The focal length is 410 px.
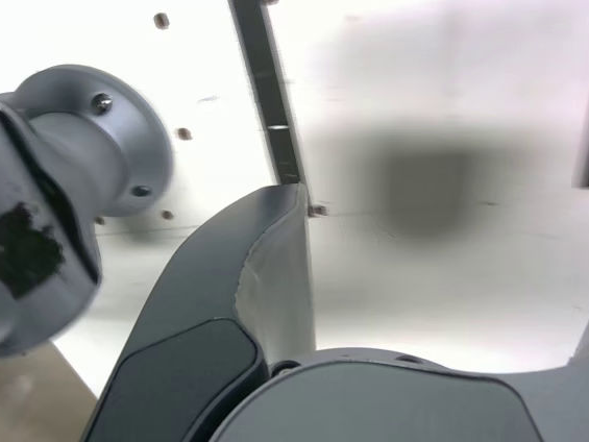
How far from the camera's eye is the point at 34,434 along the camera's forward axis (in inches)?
85.62

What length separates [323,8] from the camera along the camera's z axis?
0.213m

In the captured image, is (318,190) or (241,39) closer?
(241,39)

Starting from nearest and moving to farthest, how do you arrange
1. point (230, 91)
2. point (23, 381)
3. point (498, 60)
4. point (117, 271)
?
point (498, 60)
point (230, 91)
point (117, 271)
point (23, 381)

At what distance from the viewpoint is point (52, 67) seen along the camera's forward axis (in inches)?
9.59

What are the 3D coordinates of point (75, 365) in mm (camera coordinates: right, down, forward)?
(-240, 158, 445)

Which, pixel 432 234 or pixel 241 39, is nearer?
pixel 241 39

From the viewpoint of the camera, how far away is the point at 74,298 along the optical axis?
21.0 cm

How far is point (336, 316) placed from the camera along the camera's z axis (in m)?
0.343

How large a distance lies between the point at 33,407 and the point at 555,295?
243.8 cm

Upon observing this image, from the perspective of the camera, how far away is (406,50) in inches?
8.60

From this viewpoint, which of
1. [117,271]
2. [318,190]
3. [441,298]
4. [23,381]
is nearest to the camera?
[318,190]

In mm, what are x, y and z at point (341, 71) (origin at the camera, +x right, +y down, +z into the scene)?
(27, -84, 229)

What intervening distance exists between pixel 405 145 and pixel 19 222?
20.7 centimetres

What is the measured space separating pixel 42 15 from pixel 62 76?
0.111ft

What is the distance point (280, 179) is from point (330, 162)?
0.119 ft

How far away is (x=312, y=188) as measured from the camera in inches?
10.84

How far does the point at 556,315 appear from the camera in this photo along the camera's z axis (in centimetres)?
30.9

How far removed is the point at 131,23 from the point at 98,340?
313mm

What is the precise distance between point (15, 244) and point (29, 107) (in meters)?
0.110

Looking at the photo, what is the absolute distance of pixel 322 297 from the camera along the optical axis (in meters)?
0.333

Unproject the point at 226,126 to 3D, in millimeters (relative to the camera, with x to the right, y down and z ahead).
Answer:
(-43, -59, 258)

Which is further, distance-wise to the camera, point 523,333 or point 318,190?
point 523,333
